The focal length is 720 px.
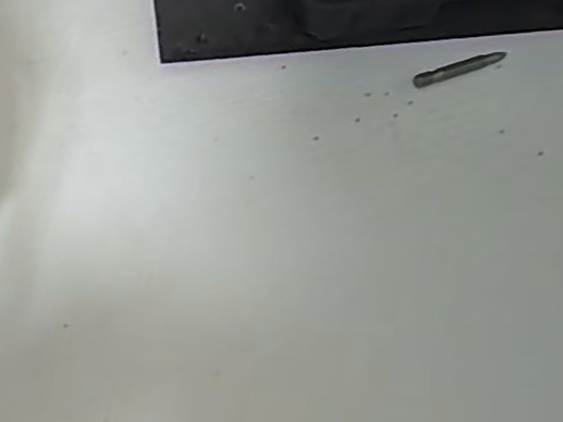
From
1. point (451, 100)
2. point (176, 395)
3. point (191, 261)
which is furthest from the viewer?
point (451, 100)

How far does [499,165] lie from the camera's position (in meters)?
0.313

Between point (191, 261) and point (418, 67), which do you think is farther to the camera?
point (418, 67)

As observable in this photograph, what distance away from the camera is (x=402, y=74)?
337 mm

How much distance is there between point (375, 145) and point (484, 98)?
0.196 feet

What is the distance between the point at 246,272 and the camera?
28.0cm

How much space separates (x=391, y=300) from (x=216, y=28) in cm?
15.1

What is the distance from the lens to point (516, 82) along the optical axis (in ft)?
1.119

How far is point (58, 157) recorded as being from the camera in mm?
302

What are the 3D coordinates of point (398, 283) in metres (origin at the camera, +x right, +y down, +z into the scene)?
(0.045, 0.028, 0.283)

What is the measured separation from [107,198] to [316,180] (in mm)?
87

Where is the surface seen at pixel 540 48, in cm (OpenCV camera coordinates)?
(12.6, -7.9, 35.6)

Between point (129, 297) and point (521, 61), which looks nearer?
point (129, 297)

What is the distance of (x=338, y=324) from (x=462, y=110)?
123 millimetres

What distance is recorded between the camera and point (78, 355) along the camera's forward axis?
256 millimetres

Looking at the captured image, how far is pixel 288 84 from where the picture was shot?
1.082ft

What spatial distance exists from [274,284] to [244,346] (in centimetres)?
2.9

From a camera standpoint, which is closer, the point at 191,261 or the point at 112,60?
the point at 191,261

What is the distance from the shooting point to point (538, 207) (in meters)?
0.303

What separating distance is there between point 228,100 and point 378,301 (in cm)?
11.4

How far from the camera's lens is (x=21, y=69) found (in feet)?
1.068

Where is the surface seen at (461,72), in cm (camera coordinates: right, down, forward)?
(8.3, -6.4, 33.5)

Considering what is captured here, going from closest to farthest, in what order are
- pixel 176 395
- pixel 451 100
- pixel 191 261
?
1. pixel 176 395
2. pixel 191 261
3. pixel 451 100
